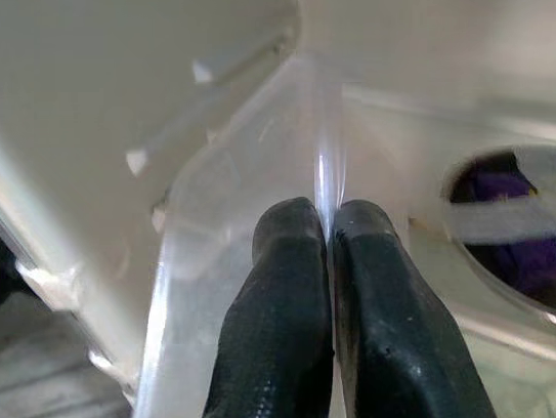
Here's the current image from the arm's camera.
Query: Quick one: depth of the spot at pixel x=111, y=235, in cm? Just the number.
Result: 31.3
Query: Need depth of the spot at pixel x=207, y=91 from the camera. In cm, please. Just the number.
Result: 35.3
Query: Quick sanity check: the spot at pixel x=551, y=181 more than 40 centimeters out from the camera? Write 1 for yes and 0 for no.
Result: 0
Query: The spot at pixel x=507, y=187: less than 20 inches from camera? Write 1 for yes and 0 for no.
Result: 1
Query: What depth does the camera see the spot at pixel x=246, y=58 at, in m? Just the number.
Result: 0.384
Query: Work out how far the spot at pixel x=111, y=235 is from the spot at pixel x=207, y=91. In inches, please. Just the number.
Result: 5.6
